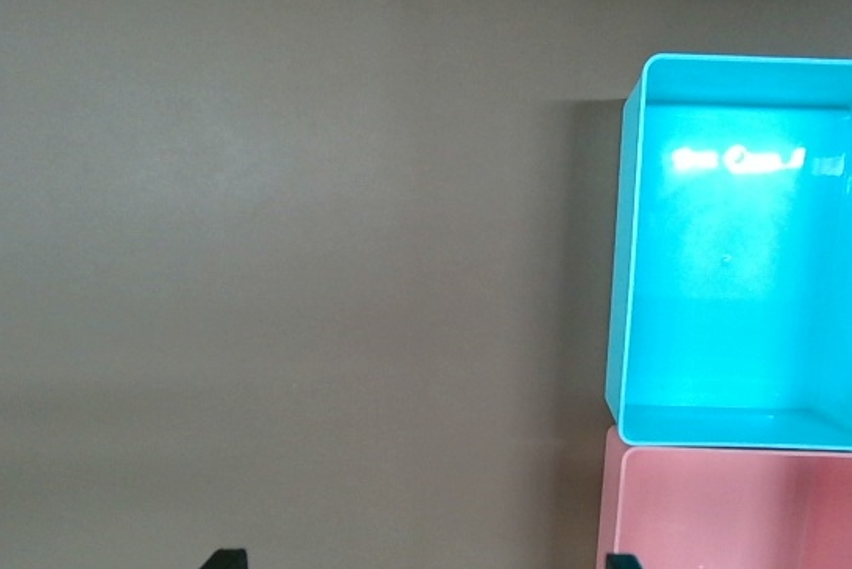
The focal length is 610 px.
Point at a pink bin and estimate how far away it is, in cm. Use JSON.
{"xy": [755, 543], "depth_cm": 64.1}
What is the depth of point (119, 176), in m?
0.586
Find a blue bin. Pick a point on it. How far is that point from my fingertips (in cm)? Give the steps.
Where the fingertips would meet: at (432, 566), depth ≈ 16.4 cm
Blue bin: at (772, 185), depth ≈ 58.9 cm
Ahead = object depth - fingertip depth = 58.9 - 16.4 = 42.5 cm
Right of the fingertips ≈ 30.5 cm
Down from the fingertips ≈ -21.6 cm
Total distance = sqrt(ahead^2 + right^2 + down^2) = sqrt(42.5^2 + 30.5^2 + (-21.6)^2) = 56.6 cm
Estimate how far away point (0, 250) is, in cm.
59.6
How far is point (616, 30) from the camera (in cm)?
56.5
